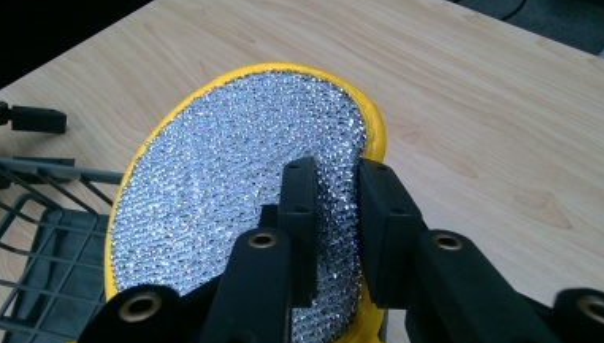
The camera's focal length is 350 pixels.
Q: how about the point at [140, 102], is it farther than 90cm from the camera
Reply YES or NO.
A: NO
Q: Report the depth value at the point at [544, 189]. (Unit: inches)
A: 9.6in
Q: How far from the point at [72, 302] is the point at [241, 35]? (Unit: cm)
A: 30.0cm
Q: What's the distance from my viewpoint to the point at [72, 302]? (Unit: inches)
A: 8.1in
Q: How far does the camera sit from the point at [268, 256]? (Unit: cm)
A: 6.4cm
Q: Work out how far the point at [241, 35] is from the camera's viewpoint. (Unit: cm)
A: 38.6cm
